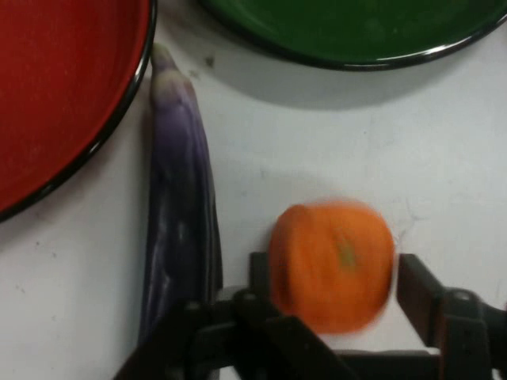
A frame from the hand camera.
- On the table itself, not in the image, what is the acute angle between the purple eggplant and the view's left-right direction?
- Approx. 89°.
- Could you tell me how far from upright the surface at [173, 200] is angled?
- Approx. 89°.
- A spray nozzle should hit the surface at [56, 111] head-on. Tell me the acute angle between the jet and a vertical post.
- Approx. 3°.
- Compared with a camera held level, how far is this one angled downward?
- Approx. 77°.
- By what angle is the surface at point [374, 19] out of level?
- Approx. 5°.
